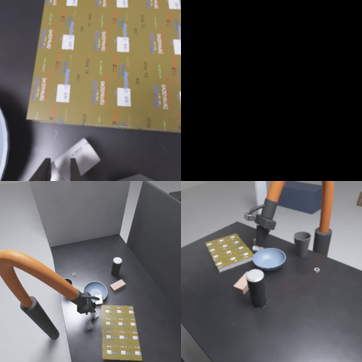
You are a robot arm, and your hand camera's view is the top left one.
Seen from the camera, the book at (144, 62) lies at a depth of 171 mm.
Straight-line distance, the battery at (63, 165) to point (6, 94): 107 mm.
The battery at (63, 165) appears at a camera distance of 123 mm.
Going straight from point (86, 129) to the book at (144, 62) covers 97 mm.
Between point (110, 1) and point (101, 149), the object deeper in the scene is point (110, 1).
The estimated depth of point (6, 94) from the camera is 163 mm.
Point (38, 53) and point (101, 149) sit about 127 mm from each other.
